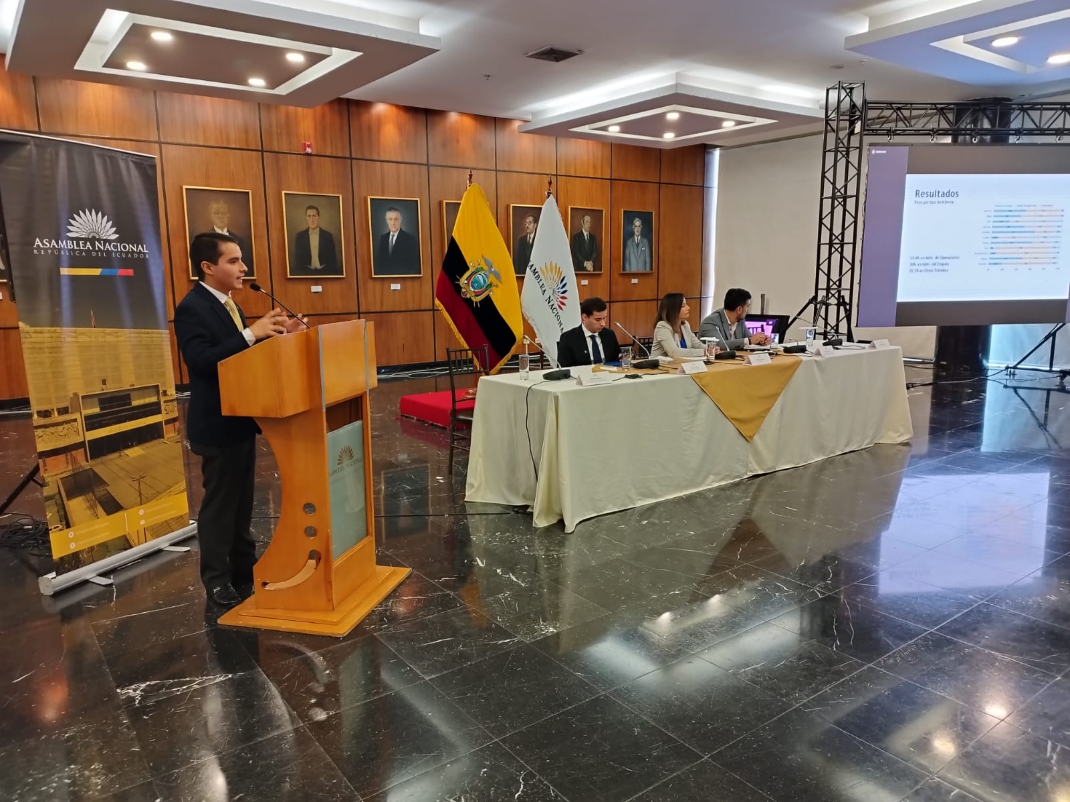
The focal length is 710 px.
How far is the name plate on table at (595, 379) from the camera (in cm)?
408.2
